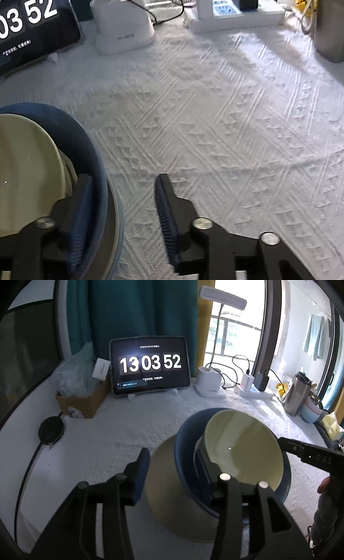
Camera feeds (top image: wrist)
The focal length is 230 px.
Input: How far away does the surface at (184, 225) sit from the point where this was shot?
[A] 8.4 cm
[B] 4.1 cm
Output: [A]
Input: Need depth of the surface at (5, 217) from the camera.
[A] 13.0 cm
[B] 28.0 cm
[C] 6.0 cm
Output: [A]
Input: I want the one farther from the camera, the surface at (183, 128) or the surface at (90, 251).
[A] the surface at (183, 128)
[B] the surface at (90, 251)
Output: [A]
Input: distance the surface at (5, 217) and the surface at (184, 225)
[A] 6.5 cm
[B] 13.6 cm
Output: [B]
Input: What's the range from the camera to the surface at (19, 148)?
[A] 8.4 cm
[B] 13.2 cm
Output: [B]
